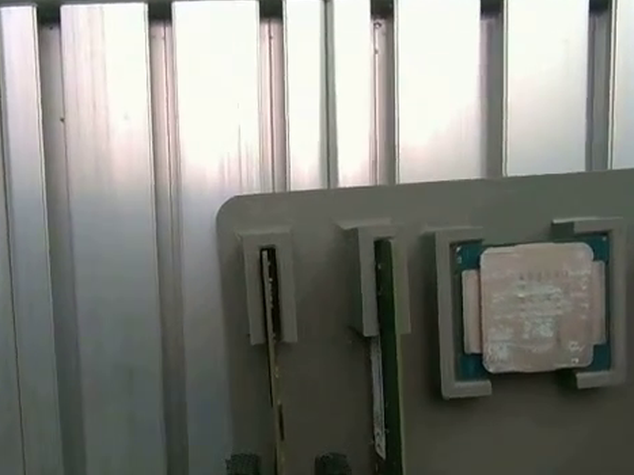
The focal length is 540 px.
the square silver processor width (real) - 4 cm.
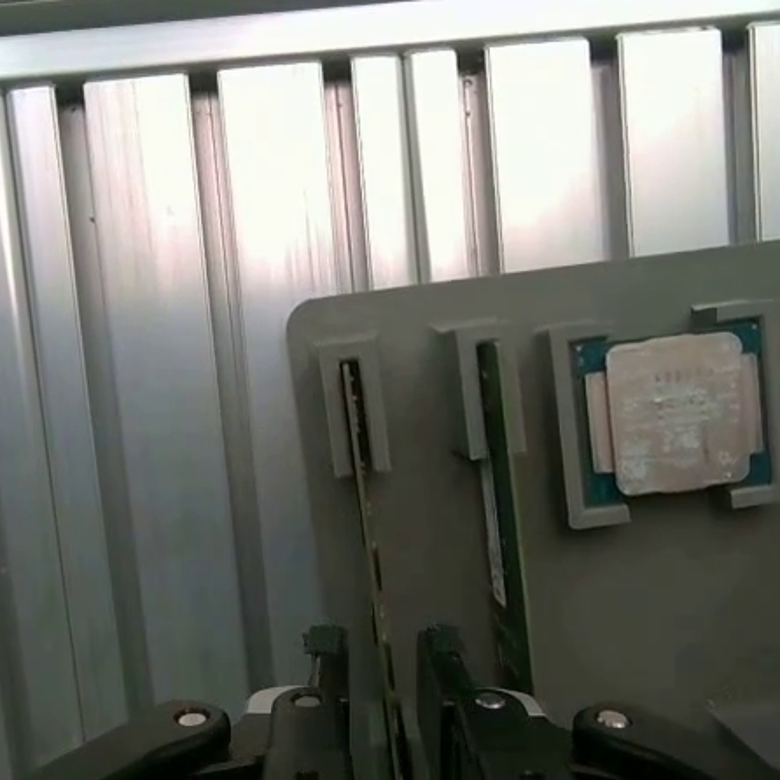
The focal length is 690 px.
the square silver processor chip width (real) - 4 cm.
